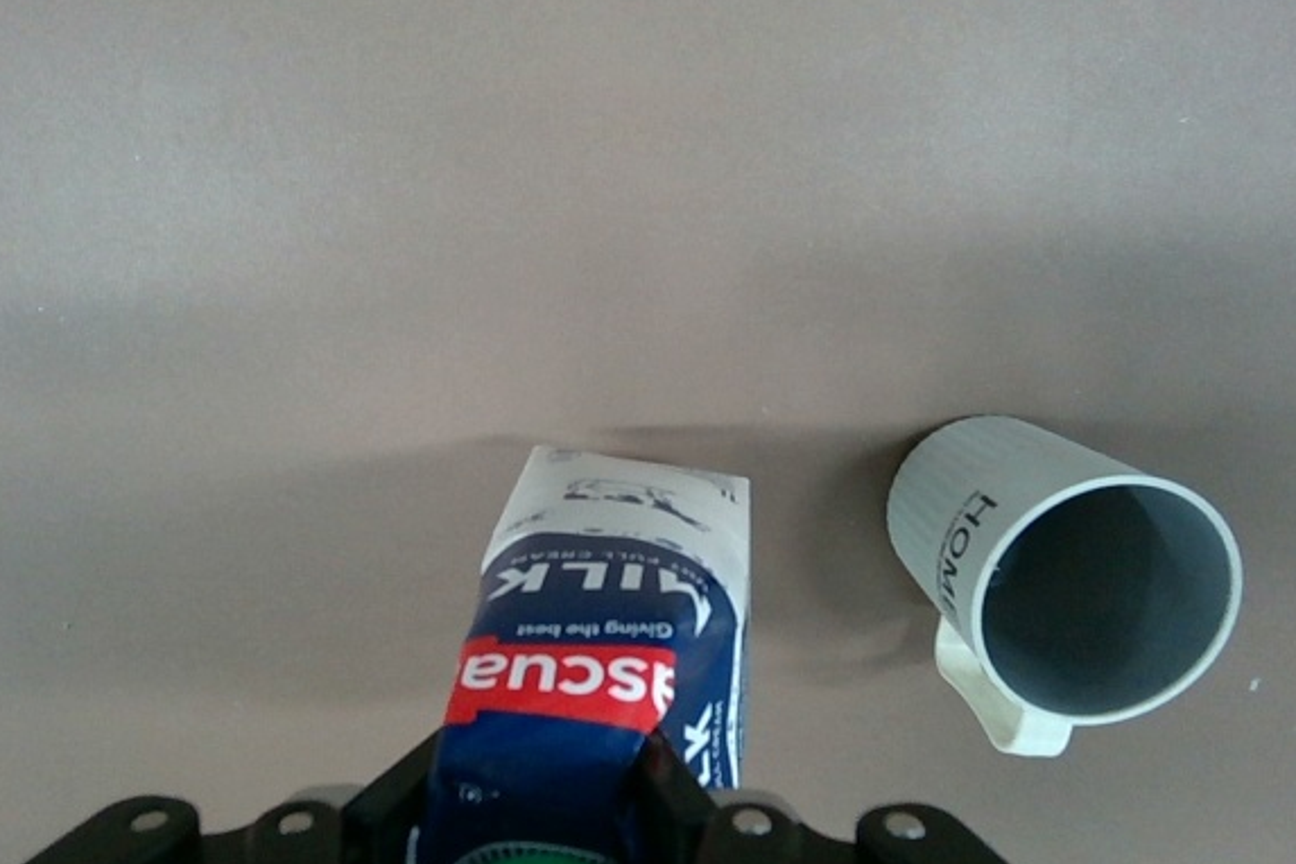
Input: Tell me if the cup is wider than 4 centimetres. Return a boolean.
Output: true
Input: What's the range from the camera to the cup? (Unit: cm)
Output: 33.1 centimetres
